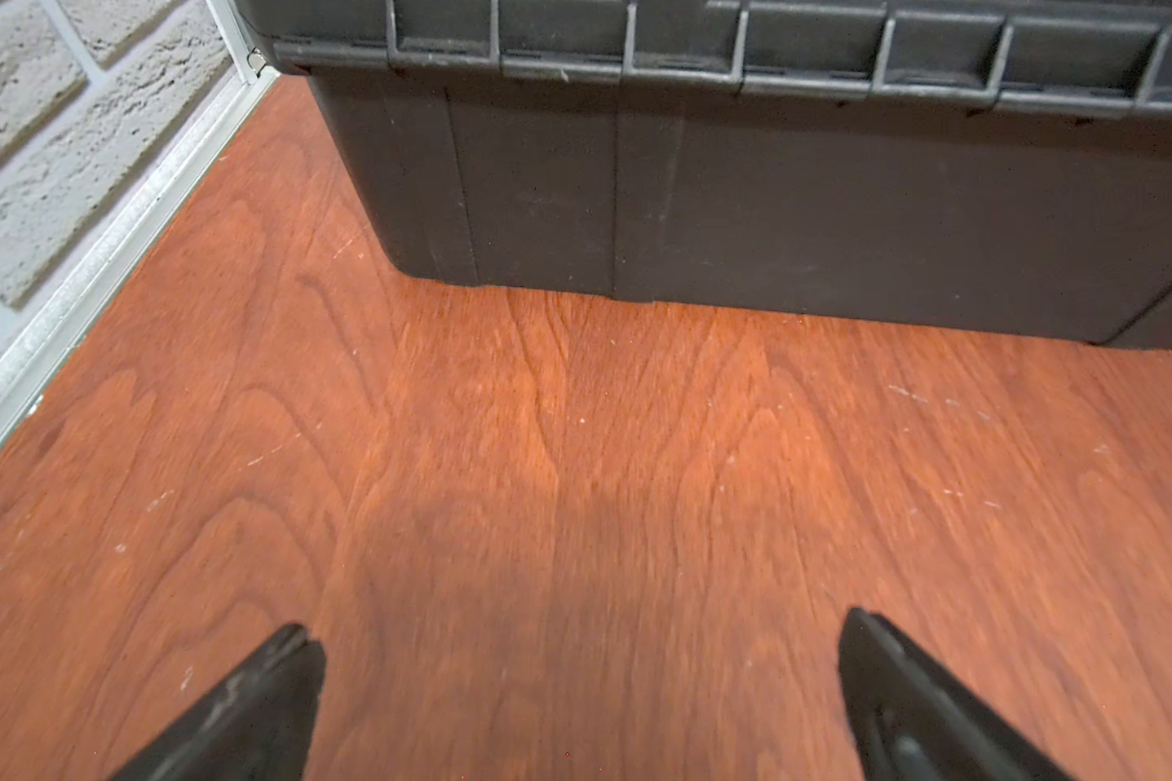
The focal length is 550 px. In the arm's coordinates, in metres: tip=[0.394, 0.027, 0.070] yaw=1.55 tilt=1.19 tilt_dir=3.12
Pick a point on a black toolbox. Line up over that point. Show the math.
Black toolbox: pixel (949, 73)
Where the gripper would land: (590, 695)
Gap right in the picture ~ 0.084 m
Gap up in the picture ~ 0.098 m
Picture right, in the arm's axes = (cos(yaw), sin(yaw)) = (cos(1.55), sin(1.55)) = (0.021, 1.000)
Picture up, in the arm's axes = (-sin(yaw), cos(yaw)) = (-1.000, 0.021)
Move = gap right * picture right + gap up * picture up = 0.084 * (0.021, 1.000) + 0.098 * (-1.000, 0.021) = (-0.096, 0.086) m
New position = tip + move = (0.394, 0.027) + (-0.096, 0.086) = (0.298, 0.113) m
Distance to move = sqrt((-0.096)**2 + 0.086**2) = 0.129 m
Lined up before the move (within 0.02 m)? 0.129 >= 0.02, so no
